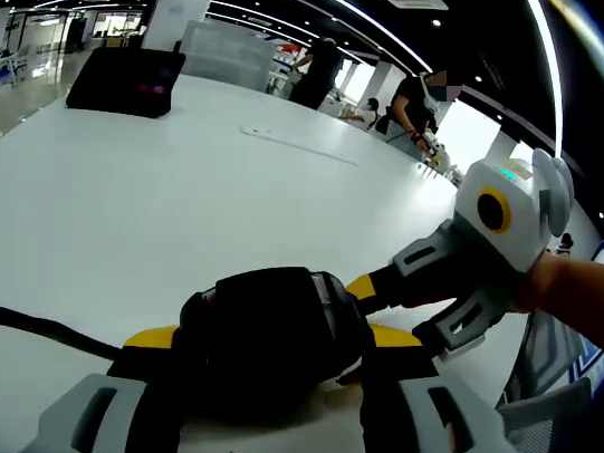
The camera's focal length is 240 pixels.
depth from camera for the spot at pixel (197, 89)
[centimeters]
About 58.7 centimeters.
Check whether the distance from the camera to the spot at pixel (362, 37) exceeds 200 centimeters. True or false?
True.
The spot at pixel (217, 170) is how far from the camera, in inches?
About 11.3 inches.
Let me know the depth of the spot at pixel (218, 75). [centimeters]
About 85.4 centimeters.
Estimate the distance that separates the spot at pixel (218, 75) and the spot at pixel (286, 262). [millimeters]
About 1017 millimeters.
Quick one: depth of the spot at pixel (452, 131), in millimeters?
About 4638 millimeters.
